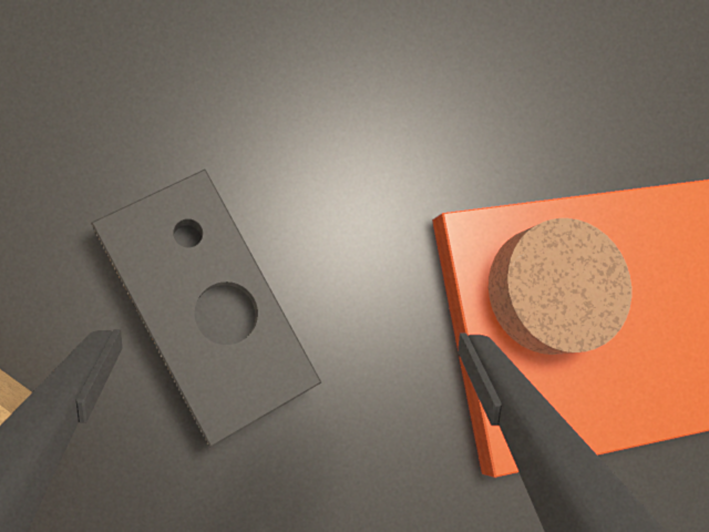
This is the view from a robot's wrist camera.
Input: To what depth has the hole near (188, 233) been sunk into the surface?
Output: Approximately 0.3 inches
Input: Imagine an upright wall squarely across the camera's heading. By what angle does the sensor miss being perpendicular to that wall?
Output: Approximately 18 deg
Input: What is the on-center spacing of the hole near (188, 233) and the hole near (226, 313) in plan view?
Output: Approximately 1.0 inches
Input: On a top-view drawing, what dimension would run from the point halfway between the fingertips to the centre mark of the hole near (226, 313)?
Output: Approximately 0.6 inches
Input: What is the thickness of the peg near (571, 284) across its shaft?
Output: Approximately 1.6 inches
